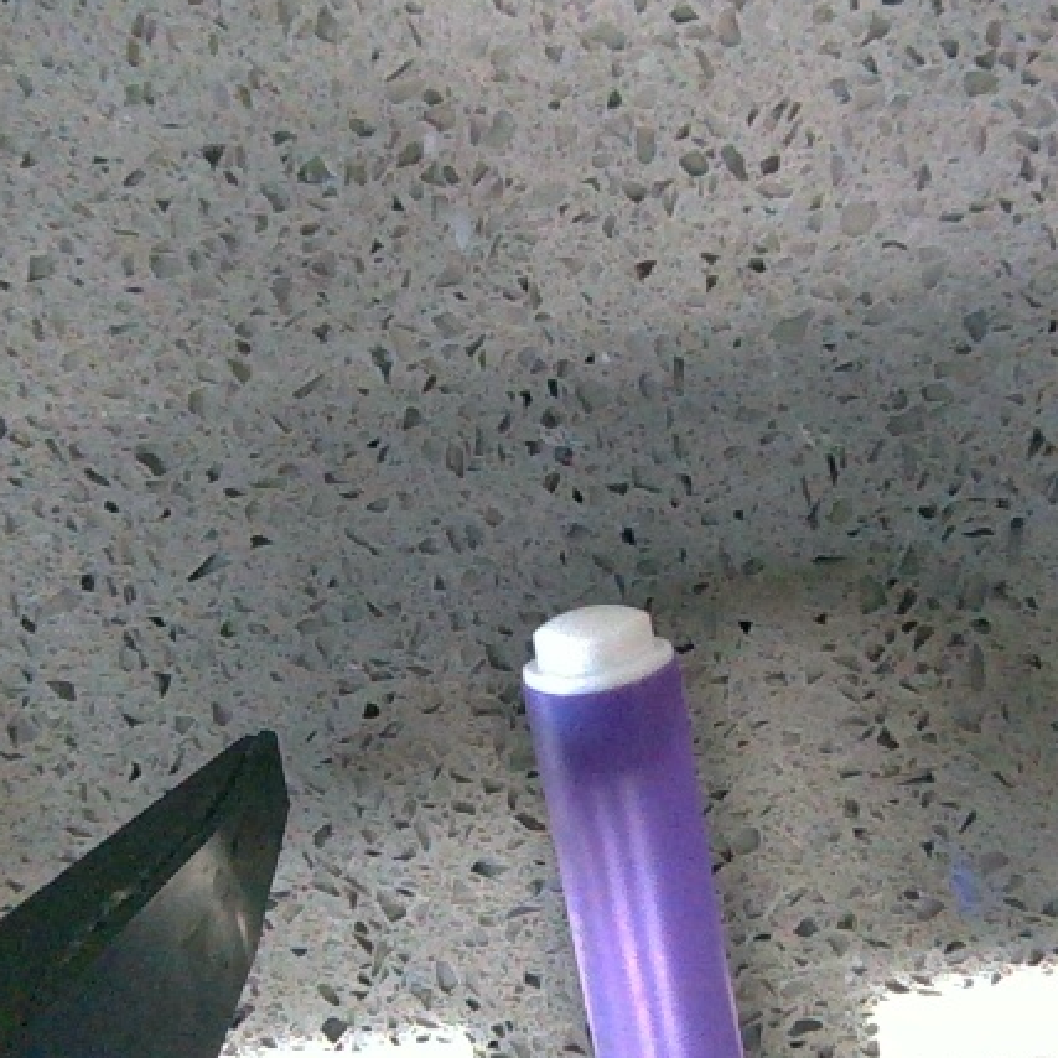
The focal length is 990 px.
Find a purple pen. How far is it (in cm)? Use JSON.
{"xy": [603, 690], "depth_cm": 9.5}
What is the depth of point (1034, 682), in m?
0.10
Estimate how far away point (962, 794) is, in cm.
10.5
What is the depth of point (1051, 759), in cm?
10.4
